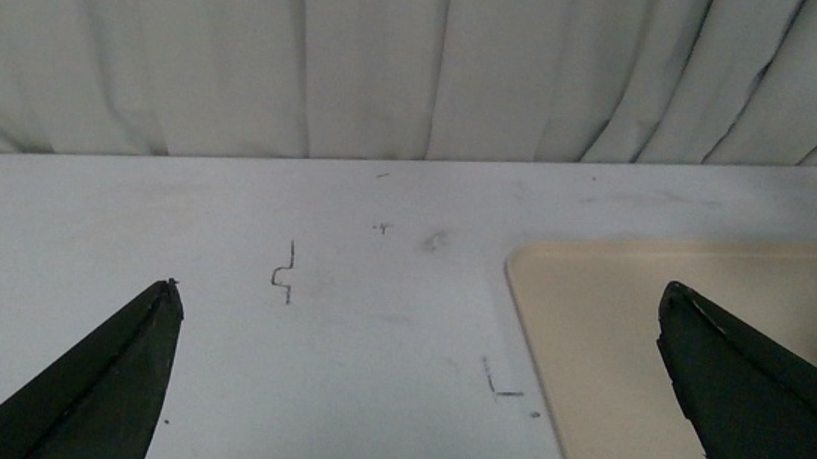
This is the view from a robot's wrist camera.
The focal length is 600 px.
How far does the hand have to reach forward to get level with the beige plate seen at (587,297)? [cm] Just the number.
25.7
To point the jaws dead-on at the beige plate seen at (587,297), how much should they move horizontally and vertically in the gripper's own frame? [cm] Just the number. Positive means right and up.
17.0, -25.3
